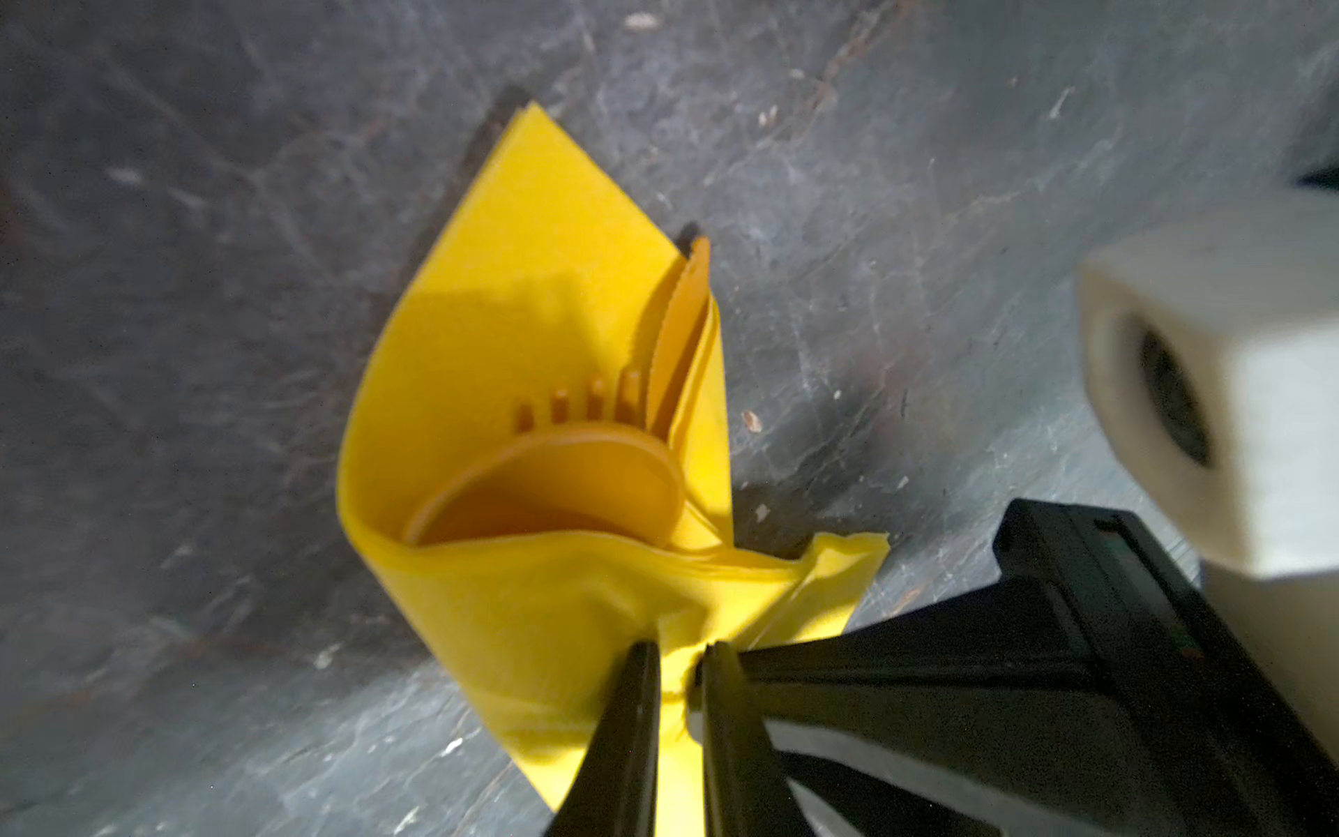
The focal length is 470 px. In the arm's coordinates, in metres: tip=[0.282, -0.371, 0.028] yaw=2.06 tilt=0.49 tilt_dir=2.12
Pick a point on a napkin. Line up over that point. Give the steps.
Napkin: pixel (507, 291)
Where the gripper would land: (667, 661)
Error right in the picture ≈ -0.019 m
Error up in the picture ≈ 0.071 m
Picture right, in the arm's axes = (cos(yaw), sin(yaw)) = (cos(2.06), sin(2.06)) = (-0.470, 0.883)
Picture up, in the arm's axes = (-sin(yaw), cos(yaw)) = (-0.883, -0.470)
Move = error right × picture right + error up × picture up = -0.019 × (-0.470, 0.883) + 0.071 × (-0.883, -0.470) = (-0.054, -0.050) m
Goal = tip + move = (0.282, -0.371) + (-0.054, -0.050) = (0.228, -0.421) m
Length of the move = √((-0.054)² + (-0.050)²) = 0.074 m
Lined up before the move (within 0.02 m)? 0.074 ≥ 0.02, so no
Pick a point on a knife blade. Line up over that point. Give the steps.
Knife blade: pixel (685, 326)
Where the gripper would land: (667, 661)
Error right in the picture ≈ 0.009 m
Error up in the picture ≈ 0.063 m
Picture right, in the arm's axes = (cos(yaw), sin(yaw)) = (cos(2.06), sin(2.06)) = (-0.470, 0.883)
Picture up, in the arm's axes = (-sin(yaw), cos(yaw)) = (-0.883, -0.470)
Move = error right × picture right + error up × picture up = 0.009 × (-0.470, 0.883) + 0.063 × (-0.883, -0.470) = (-0.060, -0.022) m
Goal = tip + move = (0.282, -0.371) + (-0.060, -0.022) = (0.222, -0.393) m
Length of the move = √((-0.060)² + (-0.022)²) = 0.064 m
Lined up before the move (within 0.02 m)? 0.064 ≥ 0.02, so no
